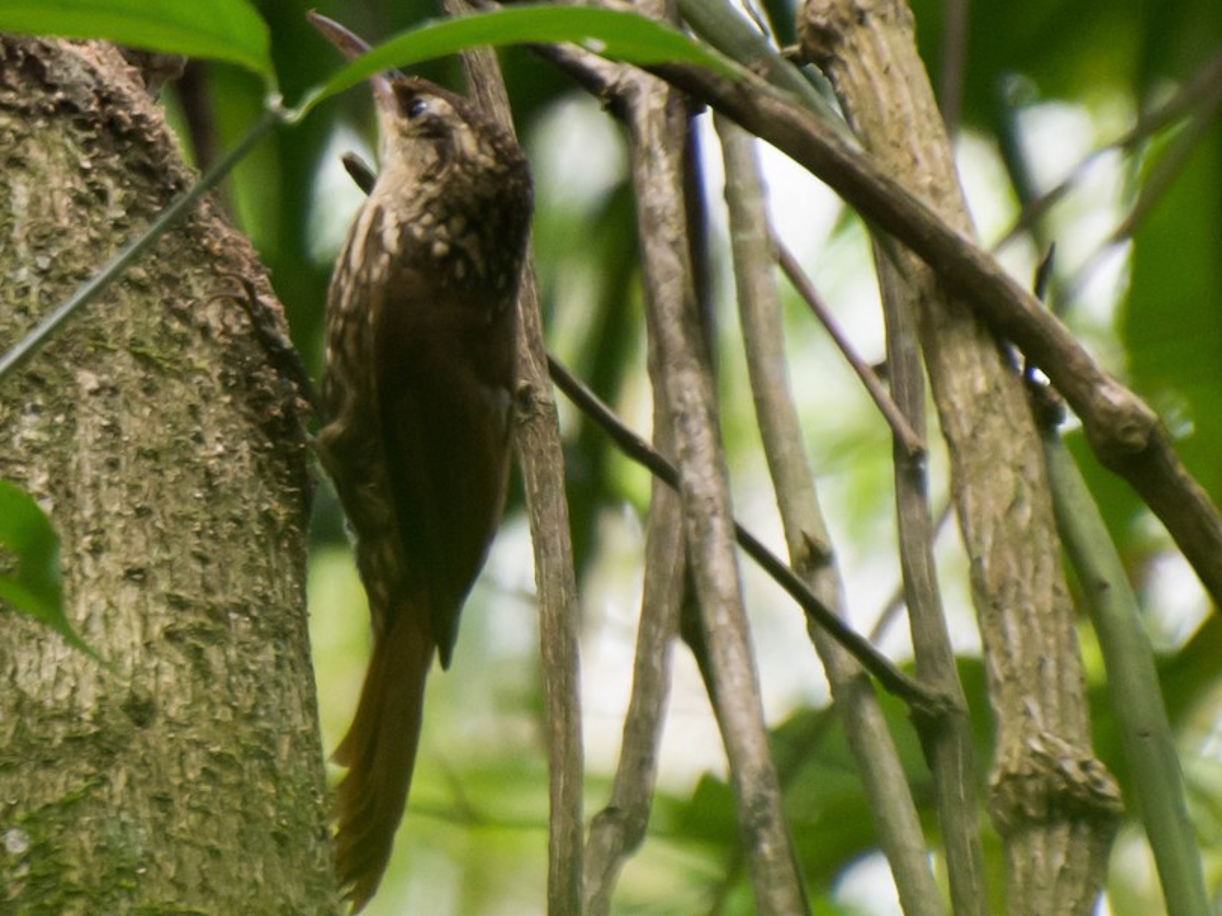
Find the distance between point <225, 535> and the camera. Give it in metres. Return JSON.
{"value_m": 0.403}
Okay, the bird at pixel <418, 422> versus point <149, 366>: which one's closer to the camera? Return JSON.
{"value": "point <149, 366>"}
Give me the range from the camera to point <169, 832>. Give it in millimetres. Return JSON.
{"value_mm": 374}
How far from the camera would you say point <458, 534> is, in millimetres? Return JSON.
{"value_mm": 627}
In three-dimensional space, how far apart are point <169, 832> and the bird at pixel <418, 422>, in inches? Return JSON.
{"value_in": 10.5}
